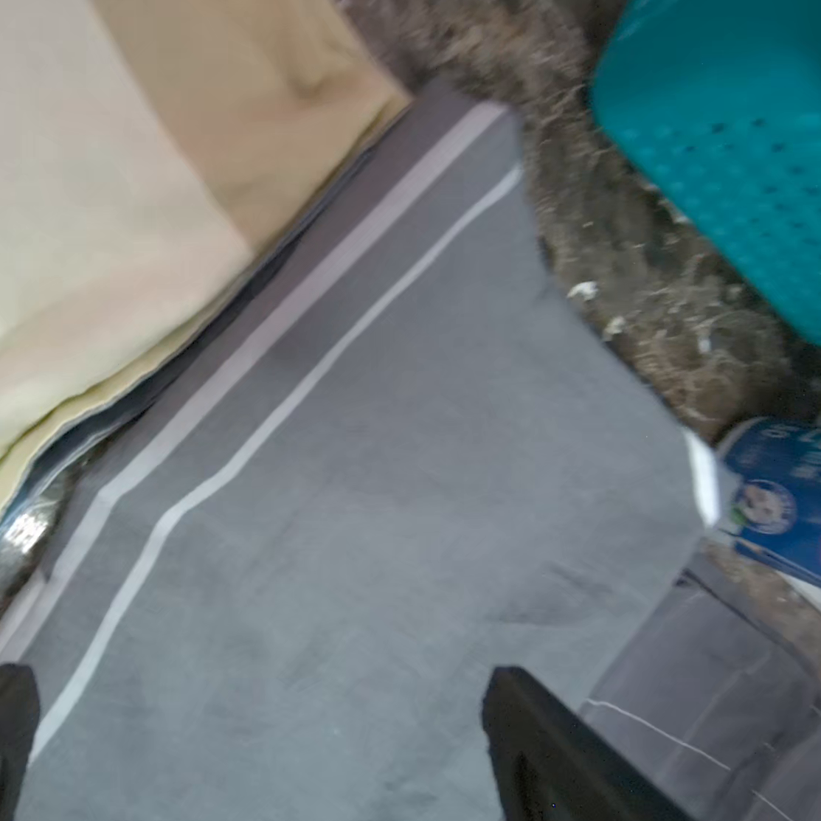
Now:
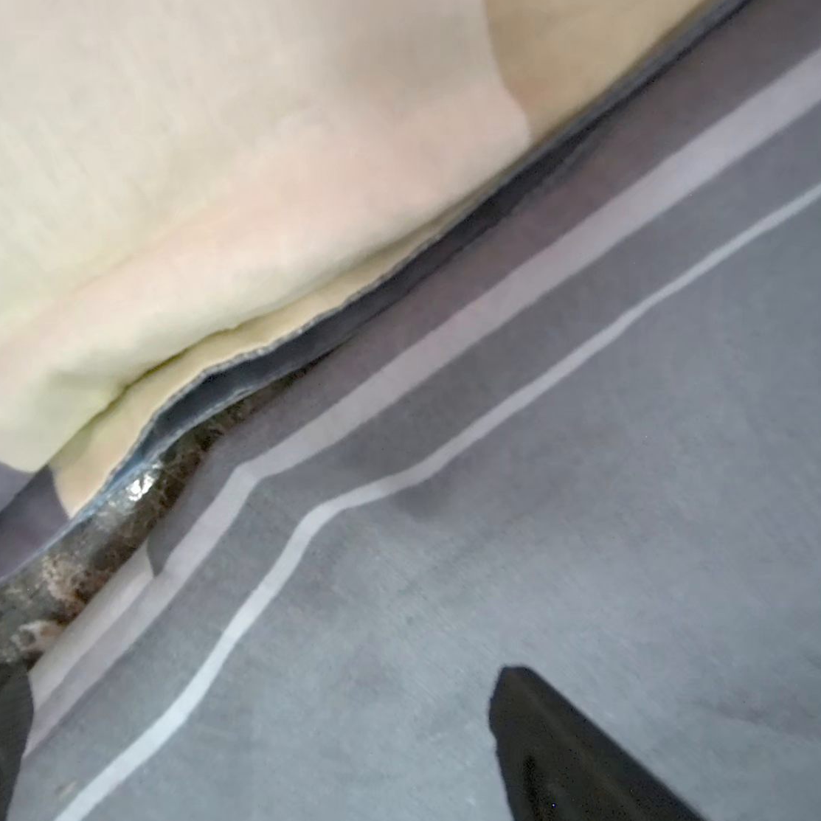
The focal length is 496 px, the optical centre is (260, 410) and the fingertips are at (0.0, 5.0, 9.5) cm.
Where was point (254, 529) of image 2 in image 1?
[118, 535]
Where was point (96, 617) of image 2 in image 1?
[4, 628]
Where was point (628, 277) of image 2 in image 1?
[326, 330]
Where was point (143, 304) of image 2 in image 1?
[13, 383]
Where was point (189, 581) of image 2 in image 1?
[71, 580]
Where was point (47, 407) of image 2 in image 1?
out of view
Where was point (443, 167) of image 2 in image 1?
[202, 275]
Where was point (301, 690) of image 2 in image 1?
[178, 659]
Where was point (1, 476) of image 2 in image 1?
out of view
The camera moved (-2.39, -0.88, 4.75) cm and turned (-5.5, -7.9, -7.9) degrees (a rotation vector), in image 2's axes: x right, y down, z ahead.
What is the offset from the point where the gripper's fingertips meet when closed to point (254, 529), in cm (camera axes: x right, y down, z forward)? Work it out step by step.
Match in image 1: (118, 535)
Lens distortion: small
Corrected for the turn = (118, 535) rotated by (5.5, 7.9, 7.9) degrees = (180, 467)
Disparity in x = 180 - 254 = -74 px
Pixels from centre = 180 - 260 = -80 px
Depth = (focal length · move right - pixels from centre · move ahead) / disparity = (496 · (-2.39) - (-80) · 4.75) / (-74) = (-1185.44 - (-380)) / (-74) = -805.44 / (-74) = 10.9 cm
Right of the camera = (x - centre x) · depth / focal length = (254 - 260) · 10.9 / 496 = -0.1 cm
Down from the camera = (y - centre y) · depth / focal length = (529 - 410) · 10.9 / 496 = 2.6 cm
Offset = (right, down, depth) - fingertips = (-0.1, 2.6, 10.9) - (0.0, 5.0, 9.5) = (-0.1, -2.4, 1.4) cm
Would the fingertips close on that exact spot? no
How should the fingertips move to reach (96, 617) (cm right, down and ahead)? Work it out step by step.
Match in image 1: (4, 628)
Lens distortion: small
Corrected for the turn = (4, 628) rotated by (5.5, 7.9, 7.9) degrees = (70, 533)
Disparity in y = 533 - 617 = -84 px
Pixels from centre = 533 - 410 = 123 px
Depth = (focal length · move down - pixels from centre · move ahead) / disparity = (496 · (-0.88) - 123 · 4.75) / (-84) = (-436.48 - 584.25) / (-84) = -1020.73 / (-84) = 12.2 cm
Right of the camera ≈ -4.0 cm
Down from the camera ≈ 4.7 cm
Offset = (right, down, depth) - fingertips = (-4.0, 4.7, 12.2) - (0.0, 5.0, 9.5) = (-4.0, -0.3, 2.7) cm
Would the fingertips close on that exact spot? no
